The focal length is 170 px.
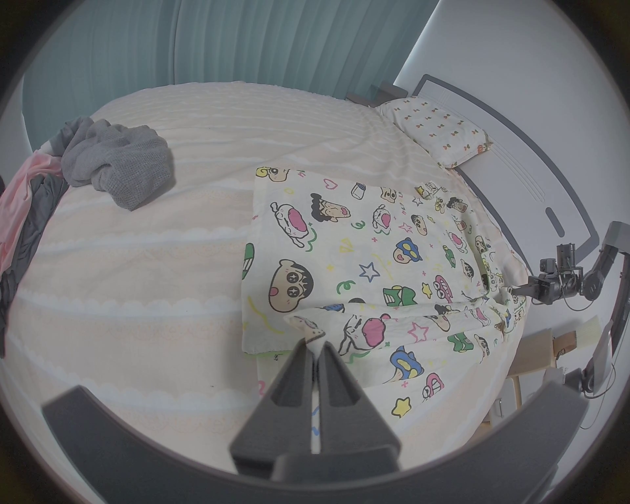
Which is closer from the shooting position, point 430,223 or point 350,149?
point 430,223

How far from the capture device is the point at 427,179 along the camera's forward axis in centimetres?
43.8

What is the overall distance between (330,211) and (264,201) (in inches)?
3.47

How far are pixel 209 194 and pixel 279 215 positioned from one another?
0.312 ft

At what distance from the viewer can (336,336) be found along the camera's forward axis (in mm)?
97

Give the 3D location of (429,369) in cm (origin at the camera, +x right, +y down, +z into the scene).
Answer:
(11.5, 11.7, 12.7)

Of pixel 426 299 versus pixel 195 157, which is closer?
pixel 426 299

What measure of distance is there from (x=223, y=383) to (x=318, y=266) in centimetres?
13.4

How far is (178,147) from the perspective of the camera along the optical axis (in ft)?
0.729

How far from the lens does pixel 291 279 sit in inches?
6.21

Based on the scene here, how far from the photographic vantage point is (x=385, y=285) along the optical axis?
184 mm

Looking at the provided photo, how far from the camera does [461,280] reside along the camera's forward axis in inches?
9.44

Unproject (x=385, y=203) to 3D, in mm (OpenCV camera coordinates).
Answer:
(125, -84, 276)

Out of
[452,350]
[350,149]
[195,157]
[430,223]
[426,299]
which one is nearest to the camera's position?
[452,350]

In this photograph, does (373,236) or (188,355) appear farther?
(373,236)

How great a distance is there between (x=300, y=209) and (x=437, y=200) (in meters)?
0.322

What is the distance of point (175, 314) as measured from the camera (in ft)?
0.377

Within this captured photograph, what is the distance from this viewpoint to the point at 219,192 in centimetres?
19.2

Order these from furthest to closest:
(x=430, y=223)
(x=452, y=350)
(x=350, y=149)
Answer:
(x=350, y=149)
(x=430, y=223)
(x=452, y=350)

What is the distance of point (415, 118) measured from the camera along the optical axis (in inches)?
28.89

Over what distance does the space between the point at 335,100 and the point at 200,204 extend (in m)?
1.022

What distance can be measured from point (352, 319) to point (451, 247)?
308 millimetres

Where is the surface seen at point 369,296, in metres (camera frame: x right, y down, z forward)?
(0.059, 0.047, 0.170)
